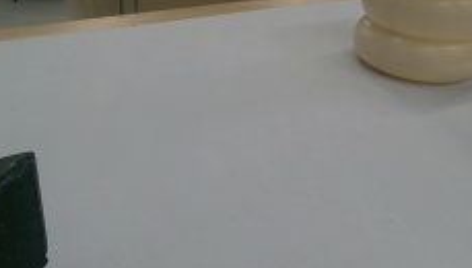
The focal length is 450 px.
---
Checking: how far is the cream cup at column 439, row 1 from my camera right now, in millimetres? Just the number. 311
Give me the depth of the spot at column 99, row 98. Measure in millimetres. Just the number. 307
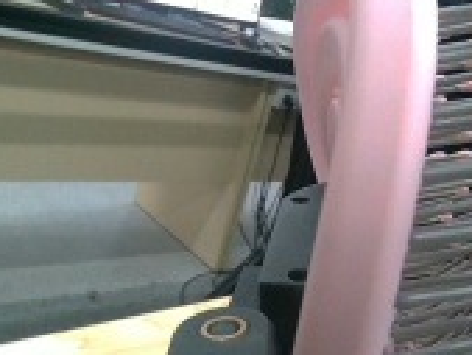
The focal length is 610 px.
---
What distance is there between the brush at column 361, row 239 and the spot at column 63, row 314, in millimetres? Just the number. 1753
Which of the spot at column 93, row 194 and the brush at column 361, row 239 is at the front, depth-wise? brush at column 361, row 239
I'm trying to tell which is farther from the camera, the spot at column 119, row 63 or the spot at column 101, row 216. spot at column 101, row 216
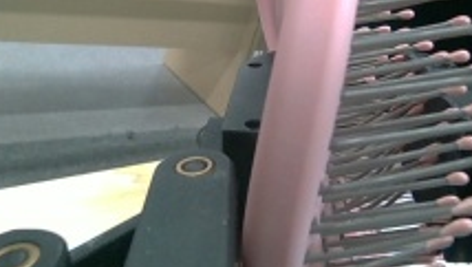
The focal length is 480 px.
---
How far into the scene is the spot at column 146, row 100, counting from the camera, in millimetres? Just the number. 2081
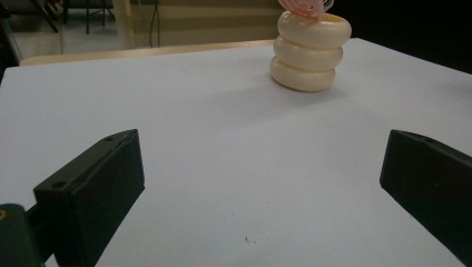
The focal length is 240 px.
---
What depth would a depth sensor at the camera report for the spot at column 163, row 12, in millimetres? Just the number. 1475
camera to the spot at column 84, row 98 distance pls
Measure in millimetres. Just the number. 292
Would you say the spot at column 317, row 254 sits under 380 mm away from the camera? yes
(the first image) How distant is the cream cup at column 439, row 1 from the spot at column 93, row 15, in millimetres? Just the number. 1451
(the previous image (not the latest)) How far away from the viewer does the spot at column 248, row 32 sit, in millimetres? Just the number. 1950
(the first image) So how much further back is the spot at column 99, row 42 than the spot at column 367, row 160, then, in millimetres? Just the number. 138
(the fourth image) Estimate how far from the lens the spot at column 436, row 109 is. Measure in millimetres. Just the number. 366
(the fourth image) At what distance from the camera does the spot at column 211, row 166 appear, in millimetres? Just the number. 220
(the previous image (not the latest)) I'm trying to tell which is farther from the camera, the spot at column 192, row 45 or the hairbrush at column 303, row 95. spot at column 192, row 45
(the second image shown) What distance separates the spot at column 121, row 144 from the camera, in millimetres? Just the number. 1765
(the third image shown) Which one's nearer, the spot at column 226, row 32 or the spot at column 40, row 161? spot at column 40, row 161
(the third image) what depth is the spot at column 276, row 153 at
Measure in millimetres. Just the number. 69
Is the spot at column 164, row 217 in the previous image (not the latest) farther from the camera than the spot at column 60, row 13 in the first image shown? no
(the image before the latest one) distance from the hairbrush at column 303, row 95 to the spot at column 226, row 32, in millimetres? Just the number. 1869
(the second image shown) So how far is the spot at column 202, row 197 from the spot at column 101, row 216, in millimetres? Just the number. 412
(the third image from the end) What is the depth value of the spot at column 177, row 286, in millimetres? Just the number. 1964
